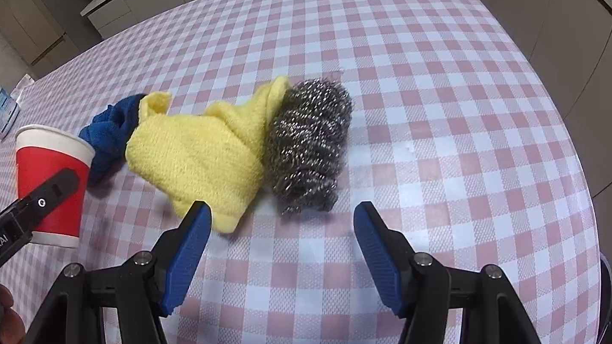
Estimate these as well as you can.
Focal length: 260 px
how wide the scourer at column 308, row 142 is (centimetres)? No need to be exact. 4 cm
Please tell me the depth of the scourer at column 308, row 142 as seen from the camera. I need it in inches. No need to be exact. 5 in
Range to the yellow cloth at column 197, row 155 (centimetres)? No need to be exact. 14 cm
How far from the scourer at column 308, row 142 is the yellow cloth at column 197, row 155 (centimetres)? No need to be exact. 6 cm
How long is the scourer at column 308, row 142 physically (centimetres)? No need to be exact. 8 cm
